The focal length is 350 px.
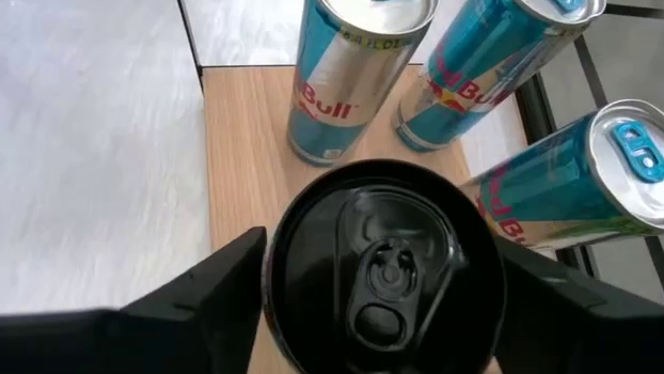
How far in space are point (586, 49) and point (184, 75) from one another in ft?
5.64

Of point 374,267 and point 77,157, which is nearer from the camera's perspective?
point 374,267

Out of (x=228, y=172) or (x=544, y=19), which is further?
(x=228, y=172)

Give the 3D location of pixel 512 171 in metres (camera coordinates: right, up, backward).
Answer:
(0.089, 0.008, -0.169)

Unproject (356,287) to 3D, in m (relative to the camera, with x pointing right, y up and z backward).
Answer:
(0.005, -0.023, -0.079)

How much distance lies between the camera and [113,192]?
0.26m

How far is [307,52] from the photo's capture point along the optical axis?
15.2 cm

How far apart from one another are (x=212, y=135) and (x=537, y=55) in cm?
19.9

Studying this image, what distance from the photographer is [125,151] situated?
0.28m

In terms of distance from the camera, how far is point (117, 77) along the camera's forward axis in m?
0.30

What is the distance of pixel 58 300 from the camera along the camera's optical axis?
0.23 metres

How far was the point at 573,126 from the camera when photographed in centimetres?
13.9

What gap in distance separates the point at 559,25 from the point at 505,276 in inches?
5.00

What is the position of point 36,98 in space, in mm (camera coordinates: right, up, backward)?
(-239, 71, -278)

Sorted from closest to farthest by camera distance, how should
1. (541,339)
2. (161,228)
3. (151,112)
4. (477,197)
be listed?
(541,339), (477,197), (161,228), (151,112)

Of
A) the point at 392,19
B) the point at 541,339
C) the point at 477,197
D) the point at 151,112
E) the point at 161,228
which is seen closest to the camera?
the point at 541,339

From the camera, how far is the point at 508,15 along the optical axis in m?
0.15

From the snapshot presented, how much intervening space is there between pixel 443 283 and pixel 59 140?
0.31 m

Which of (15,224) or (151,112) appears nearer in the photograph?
(15,224)

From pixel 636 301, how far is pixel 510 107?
346 millimetres

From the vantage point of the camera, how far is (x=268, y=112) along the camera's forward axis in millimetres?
255

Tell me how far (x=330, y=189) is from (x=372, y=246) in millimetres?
18

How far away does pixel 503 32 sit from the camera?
158 mm
